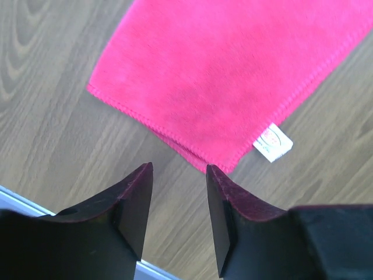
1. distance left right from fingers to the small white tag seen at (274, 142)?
Should be 7.9 cm to the right.
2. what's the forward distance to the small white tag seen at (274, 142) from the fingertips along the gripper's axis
Around 4.0 cm to go.
